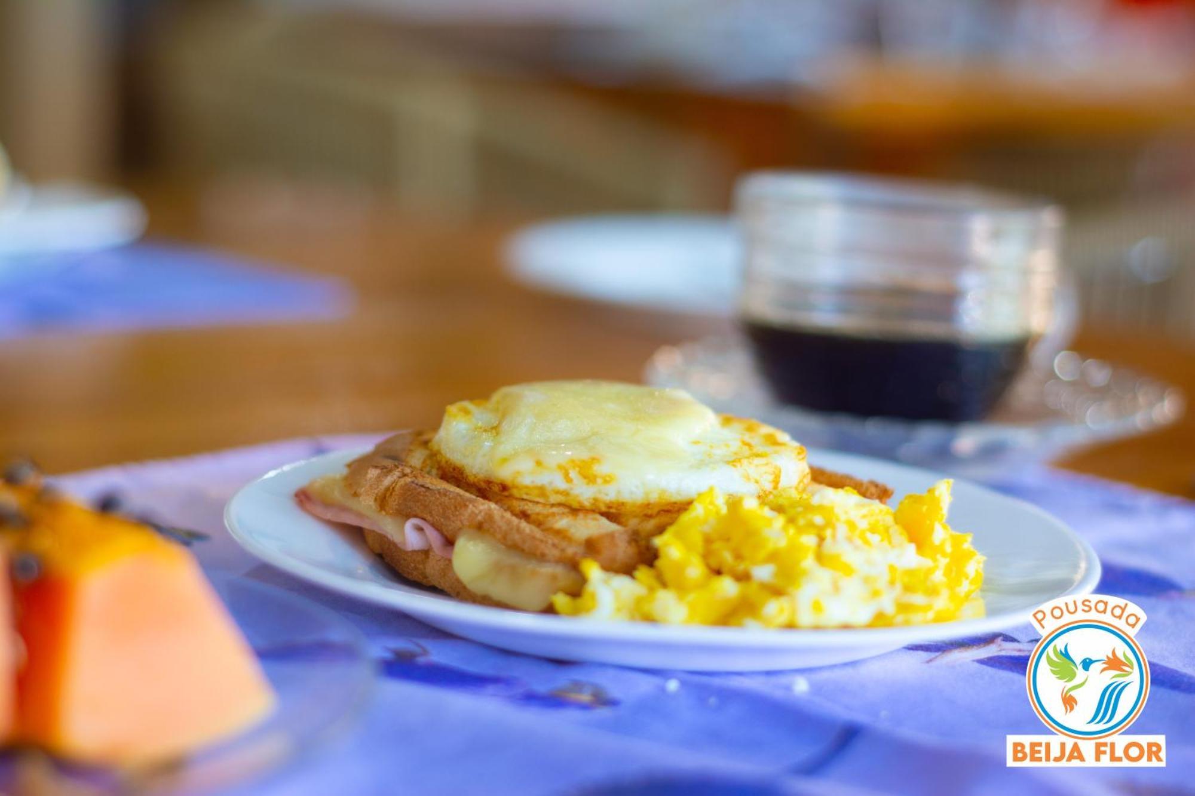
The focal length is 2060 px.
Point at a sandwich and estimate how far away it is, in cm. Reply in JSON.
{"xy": [553, 485], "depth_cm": 43.9}
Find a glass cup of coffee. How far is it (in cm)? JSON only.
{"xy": [892, 291], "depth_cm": 64.2}
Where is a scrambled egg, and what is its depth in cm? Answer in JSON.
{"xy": [796, 563], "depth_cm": 40.8}
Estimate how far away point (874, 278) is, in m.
0.644
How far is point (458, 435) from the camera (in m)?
0.462
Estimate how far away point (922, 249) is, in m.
0.651
